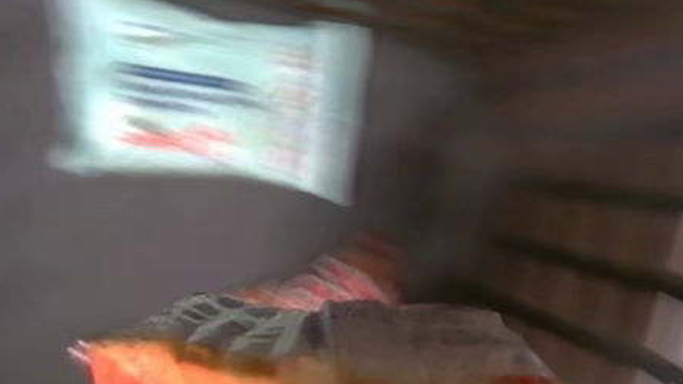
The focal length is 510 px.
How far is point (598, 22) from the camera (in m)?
0.204
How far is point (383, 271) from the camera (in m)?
0.299
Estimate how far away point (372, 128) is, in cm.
28.7
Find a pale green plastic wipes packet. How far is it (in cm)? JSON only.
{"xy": [203, 95], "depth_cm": 22.9}
